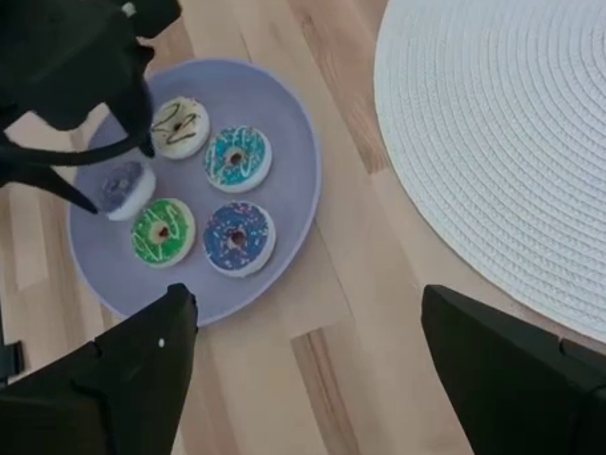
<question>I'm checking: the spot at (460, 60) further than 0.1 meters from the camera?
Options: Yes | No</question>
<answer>Yes</answer>
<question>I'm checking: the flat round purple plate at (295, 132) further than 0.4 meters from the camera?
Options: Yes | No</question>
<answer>No</answer>
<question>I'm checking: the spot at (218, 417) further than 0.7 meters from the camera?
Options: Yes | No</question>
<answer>No</answer>
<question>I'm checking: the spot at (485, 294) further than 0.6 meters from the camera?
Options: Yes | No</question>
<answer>No</answer>
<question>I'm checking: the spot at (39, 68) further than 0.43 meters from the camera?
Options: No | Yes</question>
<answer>No</answer>
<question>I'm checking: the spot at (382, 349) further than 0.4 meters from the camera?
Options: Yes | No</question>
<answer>No</answer>
